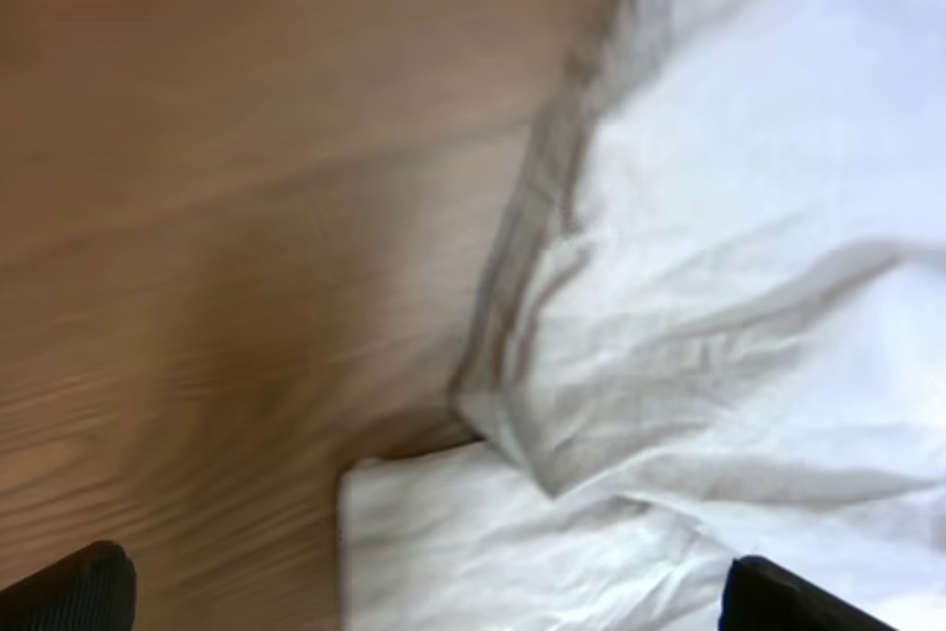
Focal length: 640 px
To line the gripper up with the fabric at <757, 374>, it needs to move 16 cm right.
In this image, the depth of the fabric at <757, 374> is roughly 31 cm.
